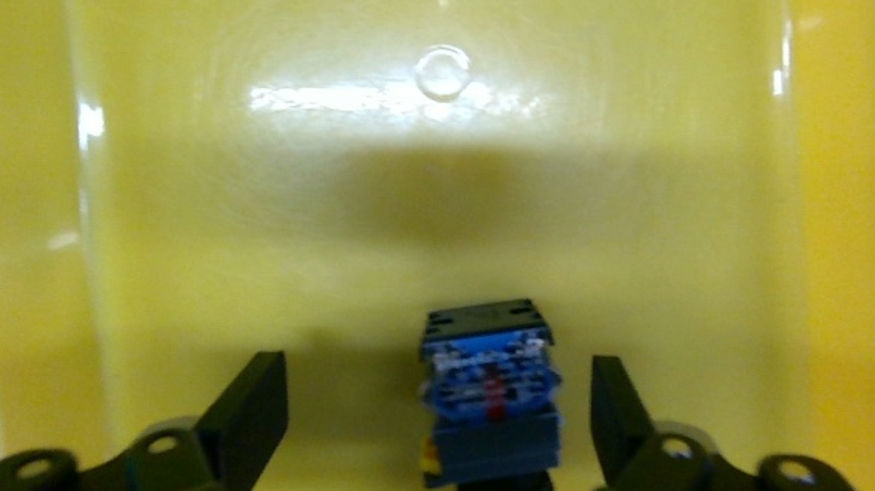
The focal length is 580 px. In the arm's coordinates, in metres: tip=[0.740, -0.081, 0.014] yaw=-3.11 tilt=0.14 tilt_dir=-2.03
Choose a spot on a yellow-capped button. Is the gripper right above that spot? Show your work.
Yellow-capped button: at (490, 394)
Where the gripper would land: (443, 375)
Error right in the image ≈ 0.012 m
Error up in the image ≈ 0.001 m
Image right, in the arm's axes = (cos(yaw), sin(yaw)) = (cos(-3.11), sin(-3.11)) = (-1.000, -0.032)
Image up, in the arm's axes = (-sin(yaw), cos(yaw)) = (0.032, -1.000)
Move = error right × image right + error up × image up = 0.012 × (-1.000, -0.032) + 0.001 × (0.032, -1.000) = (-0.012, -0.001) m
Target = tip + move = (0.740, -0.081) + (-0.012, -0.001) = (0.728, -0.082) m
Length of the move = √((-0.012)² + (-0.001)²) = 0.012 m
Lined up (within 0.02 m)? 0.012 < 0.02, so yes
